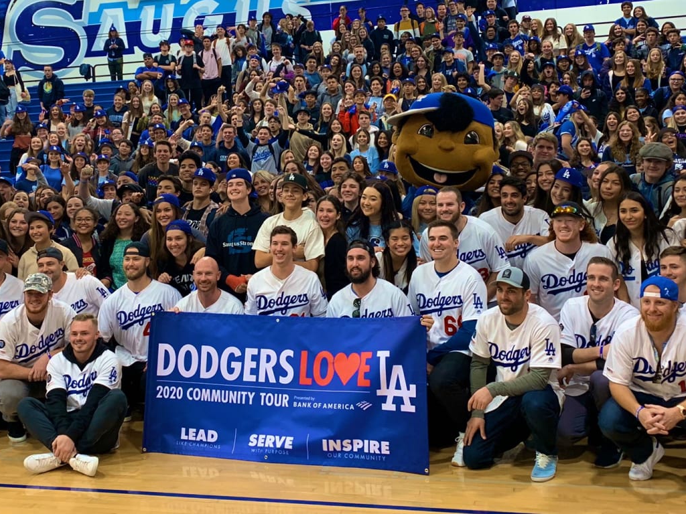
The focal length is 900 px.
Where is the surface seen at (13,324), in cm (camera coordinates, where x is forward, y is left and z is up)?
(611, 224, -46)

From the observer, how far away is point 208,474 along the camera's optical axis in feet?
17.5

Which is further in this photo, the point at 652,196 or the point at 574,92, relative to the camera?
the point at 574,92

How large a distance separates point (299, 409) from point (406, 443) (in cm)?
69

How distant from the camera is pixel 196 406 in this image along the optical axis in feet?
18.8

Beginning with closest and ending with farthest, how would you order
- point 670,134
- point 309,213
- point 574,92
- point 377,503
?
point 377,503 < point 309,213 < point 670,134 < point 574,92

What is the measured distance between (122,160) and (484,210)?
6050 millimetres

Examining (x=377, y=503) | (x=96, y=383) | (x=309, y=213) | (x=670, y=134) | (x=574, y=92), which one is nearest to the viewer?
(x=377, y=503)

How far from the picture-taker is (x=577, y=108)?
10.3 m

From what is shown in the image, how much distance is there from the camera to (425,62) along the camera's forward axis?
13514 millimetres

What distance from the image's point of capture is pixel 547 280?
6.20 metres

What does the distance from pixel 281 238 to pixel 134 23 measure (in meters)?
17.6

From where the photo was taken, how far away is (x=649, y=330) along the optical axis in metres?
5.09

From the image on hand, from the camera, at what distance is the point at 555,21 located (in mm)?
15038

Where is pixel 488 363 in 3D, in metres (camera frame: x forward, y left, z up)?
(5.49, -0.88, -0.65)

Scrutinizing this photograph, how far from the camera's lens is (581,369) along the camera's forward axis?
18.3 feet

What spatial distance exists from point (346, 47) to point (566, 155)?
23.3 ft

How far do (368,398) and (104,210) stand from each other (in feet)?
15.5

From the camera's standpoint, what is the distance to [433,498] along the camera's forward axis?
4837 mm

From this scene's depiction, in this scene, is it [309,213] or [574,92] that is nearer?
[309,213]

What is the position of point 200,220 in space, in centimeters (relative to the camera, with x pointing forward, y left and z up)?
(774, 122, 31)

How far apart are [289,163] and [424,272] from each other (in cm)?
267

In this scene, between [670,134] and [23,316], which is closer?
[23,316]
